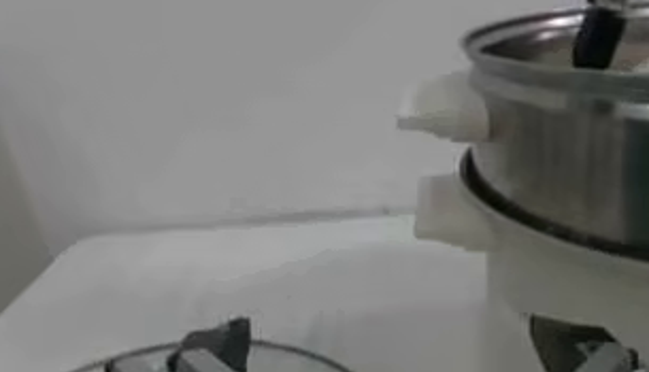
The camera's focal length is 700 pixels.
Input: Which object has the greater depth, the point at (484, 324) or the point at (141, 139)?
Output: the point at (141, 139)
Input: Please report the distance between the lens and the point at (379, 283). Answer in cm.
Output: around 59.7 centimetres
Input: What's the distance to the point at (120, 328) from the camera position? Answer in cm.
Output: around 57.1 centimetres
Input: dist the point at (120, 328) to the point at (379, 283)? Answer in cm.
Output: around 21.5 centimetres
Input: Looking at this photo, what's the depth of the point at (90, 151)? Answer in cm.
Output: around 74.3 centimetres
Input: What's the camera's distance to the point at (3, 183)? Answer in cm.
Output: around 76.1 centimetres
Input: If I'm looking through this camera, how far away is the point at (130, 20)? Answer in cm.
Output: around 69.4 centimetres
